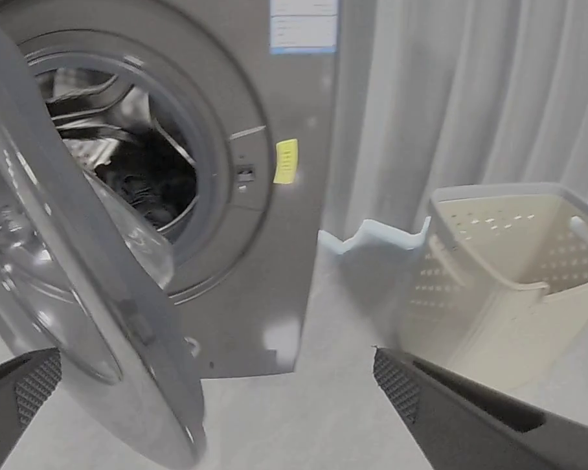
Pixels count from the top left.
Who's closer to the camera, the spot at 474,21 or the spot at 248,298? The spot at 248,298.
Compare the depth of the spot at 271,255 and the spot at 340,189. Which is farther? The spot at 340,189.
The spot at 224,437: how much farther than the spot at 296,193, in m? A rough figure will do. About 0.16 metres.
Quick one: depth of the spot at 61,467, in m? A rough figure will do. About 0.45 metres.
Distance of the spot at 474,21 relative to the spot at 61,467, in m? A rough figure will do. About 1.30 metres.
